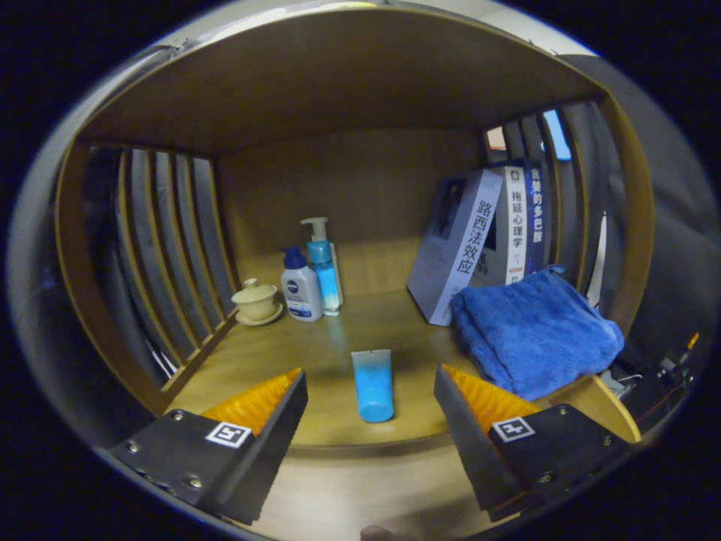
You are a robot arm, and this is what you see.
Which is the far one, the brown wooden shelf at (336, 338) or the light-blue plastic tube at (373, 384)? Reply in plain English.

Between the light-blue plastic tube at (373, 384) and the brown wooden shelf at (336, 338), the one that lies farther from the camera is the brown wooden shelf.

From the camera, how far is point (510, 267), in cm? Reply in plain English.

Point (510, 267) appears at a camera distance of 29.9 centimetres.

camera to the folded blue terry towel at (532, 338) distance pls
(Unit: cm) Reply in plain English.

The folded blue terry towel at (532, 338) sits 18.1 centimetres from the camera.

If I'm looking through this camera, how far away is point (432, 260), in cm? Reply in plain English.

Along the camera's viewing axis, point (432, 260) is 38.0 centimetres out.

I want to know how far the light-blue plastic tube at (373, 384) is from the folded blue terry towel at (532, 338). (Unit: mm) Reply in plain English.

The segment joining the light-blue plastic tube at (373, 384) and the folded blue terry towel at (532, 338) has a length of 157 millimetres.

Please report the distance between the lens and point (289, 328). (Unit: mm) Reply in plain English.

The camera sees point (289, 328) at a depth of 379 millimetres.

